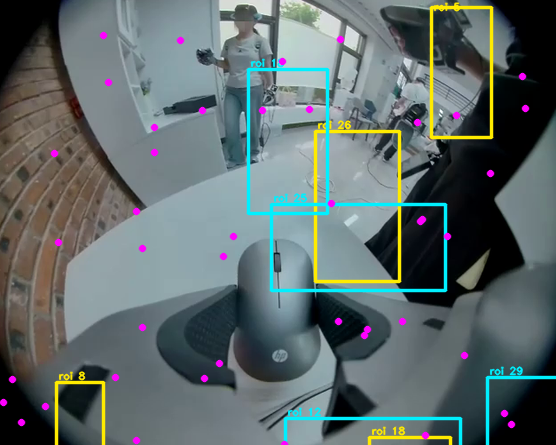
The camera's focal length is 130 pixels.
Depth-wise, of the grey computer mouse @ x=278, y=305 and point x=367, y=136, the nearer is the grey computer mouse @ x=278, y=305.
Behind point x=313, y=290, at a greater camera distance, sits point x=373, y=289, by 5 cm.
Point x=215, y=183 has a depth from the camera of 23 cm.
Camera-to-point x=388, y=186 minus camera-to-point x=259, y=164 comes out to 132 cm.
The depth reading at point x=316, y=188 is 140 cm.
